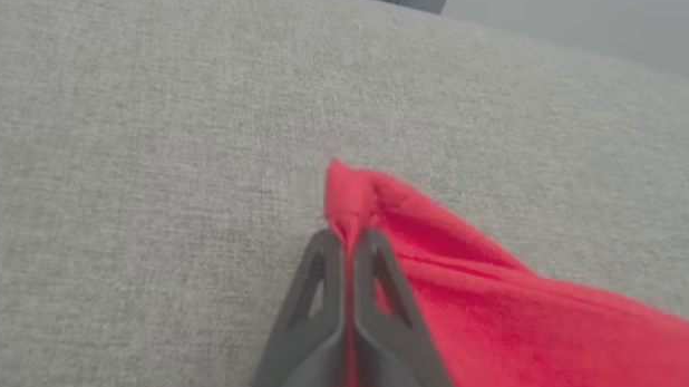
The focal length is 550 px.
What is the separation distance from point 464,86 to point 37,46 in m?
0.143

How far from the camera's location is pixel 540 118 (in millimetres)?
211

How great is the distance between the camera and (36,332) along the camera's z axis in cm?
10.6

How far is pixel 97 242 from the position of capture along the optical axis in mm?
122

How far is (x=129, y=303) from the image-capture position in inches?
4.52

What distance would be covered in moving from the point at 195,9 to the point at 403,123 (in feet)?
0.266

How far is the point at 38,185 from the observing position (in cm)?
12.6

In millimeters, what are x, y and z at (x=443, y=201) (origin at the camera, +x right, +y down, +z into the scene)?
(29, 3, 161)

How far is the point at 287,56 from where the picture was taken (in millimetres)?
187

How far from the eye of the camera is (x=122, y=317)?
11.3cm

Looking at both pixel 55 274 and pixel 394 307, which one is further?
pixel 55 274

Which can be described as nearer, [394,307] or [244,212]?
[394,307]

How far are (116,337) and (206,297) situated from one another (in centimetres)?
2.0

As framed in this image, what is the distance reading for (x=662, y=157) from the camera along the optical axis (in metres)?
0.219

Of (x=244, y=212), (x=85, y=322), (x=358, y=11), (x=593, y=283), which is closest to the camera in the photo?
(x=85, y=322)

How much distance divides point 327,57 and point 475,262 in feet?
0.323

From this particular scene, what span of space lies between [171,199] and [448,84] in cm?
11.8

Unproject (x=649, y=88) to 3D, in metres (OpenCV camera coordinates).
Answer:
(0.149, -0.051, 0.264)

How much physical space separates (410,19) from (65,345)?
18.4 centimetres

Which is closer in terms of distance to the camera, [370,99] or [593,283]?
[593,283]

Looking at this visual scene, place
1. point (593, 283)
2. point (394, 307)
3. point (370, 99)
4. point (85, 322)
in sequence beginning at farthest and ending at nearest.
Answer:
point (370, 99) > point (593, 283) > point (85, 322) > point (394, 307)

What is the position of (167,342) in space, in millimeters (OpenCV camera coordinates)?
(-36, 31, 112)

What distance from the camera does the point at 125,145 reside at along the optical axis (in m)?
0.141
